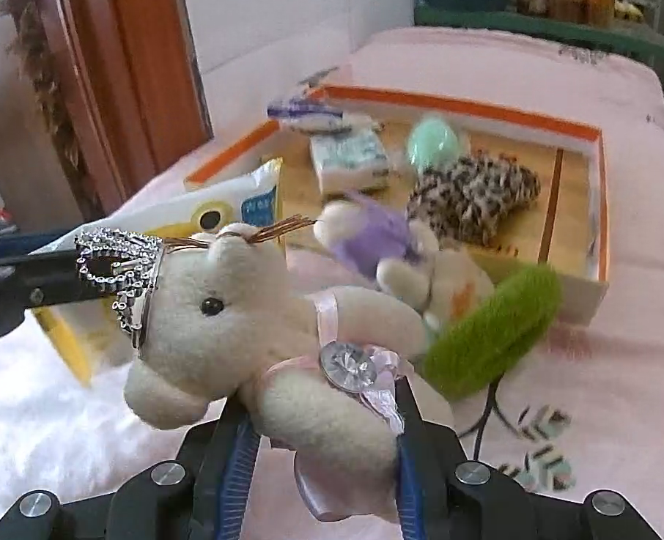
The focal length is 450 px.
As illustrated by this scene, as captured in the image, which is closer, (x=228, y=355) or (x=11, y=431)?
(x=228, y=355)

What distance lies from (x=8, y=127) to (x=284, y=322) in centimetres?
69.0

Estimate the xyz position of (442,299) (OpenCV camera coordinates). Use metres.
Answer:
(0.051, 0.013, 0.203)

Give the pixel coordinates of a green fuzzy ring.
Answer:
(493, 329)

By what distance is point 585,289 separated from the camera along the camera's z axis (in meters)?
0.217

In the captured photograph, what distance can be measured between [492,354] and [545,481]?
65mm

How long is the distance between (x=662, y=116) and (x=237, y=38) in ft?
1.945

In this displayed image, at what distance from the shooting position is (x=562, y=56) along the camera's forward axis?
637 millimetres

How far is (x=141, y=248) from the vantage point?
0.339 feet

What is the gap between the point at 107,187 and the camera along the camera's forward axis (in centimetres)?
49.7

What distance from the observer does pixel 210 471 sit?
0.254 ft

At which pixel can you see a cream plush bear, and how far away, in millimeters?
(273, 354), 99 millimeters

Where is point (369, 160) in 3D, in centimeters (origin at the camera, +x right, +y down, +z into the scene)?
(2.8, -8.2, 33.3)

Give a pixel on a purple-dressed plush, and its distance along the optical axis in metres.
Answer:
(377, 239), 0.206 metres

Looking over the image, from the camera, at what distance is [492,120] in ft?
1.329

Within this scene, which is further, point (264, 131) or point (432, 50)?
point (432, 50)

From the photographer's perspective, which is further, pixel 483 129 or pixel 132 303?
pixel 483 129

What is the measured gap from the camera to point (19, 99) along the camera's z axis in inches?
18.80

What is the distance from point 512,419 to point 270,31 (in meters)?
0.565

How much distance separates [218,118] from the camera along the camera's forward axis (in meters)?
0.506
